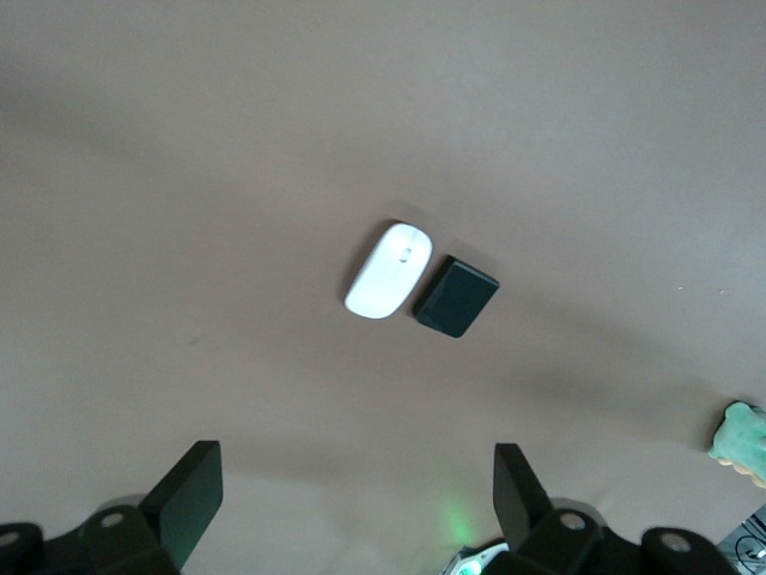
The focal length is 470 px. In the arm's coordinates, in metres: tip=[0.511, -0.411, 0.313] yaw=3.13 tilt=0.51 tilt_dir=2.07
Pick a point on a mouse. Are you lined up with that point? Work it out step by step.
Mouse: pixel (388, 272)
Going straight down, the gripper lands at: (284, 196)
Offset right in the image ≈ 0.092 m
Offset up in the image ≈ -0.083 m
Image right, in the arm's axes = (cos(yaw), sin(yaw)) = (cos(3.13), sin(3.13)) = (-1.000, 0.012)
Image up, in the arm's axes = (-sin(yaw), cos(yaw)) = (-0.012, -1.000)
Move = offset right × image right + offset up × image up = 0.092 × (-1.000, 0.012) + (-0.083) × (-0.012, -1.000) = (-0.091, 0.084) m
Goal = tip + move = (0.511, -0.411) + (-0.091, 0.084) = (0.420, -0.327) m
Length of the move = √((-0.091)² + 0.084²) = 0.124 m
Lined up (within 0.02 m)? 0.124 ≥ 0.02, so no
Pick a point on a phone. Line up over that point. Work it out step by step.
Phone: pixel (456, 297)
Going straight down, the gripper lands at: (284, 196)
Offset right in the image ≈ 0.170 m
Offset up in the image ≈ -0.128 m
Image right, in the arm's axes = (cos(yaw), sin(yaw)) = (cos(3.13), sin(3.13)) = (-1.000, 0.012)
Image up, in the arm's axes = (-sin(yaw), cos(yaw)) = (-0.012, -1.000)
Move = offset right × image right + offset up × image up = 0.170 × (-1.000, 0.012) + (-0.128) × (-0.012, -1.000) = (-0.168, 0.130) m
Goal = tip + move = (0.511, -0.411) + (-0.168, 0.130) = (0.343, -0.281) m
Length of the move = √((-0.168)² + 0.130²) = 0.212 m
Lined up before the move (within 0.02 m)? 0.212 ≥ 0.02, so no
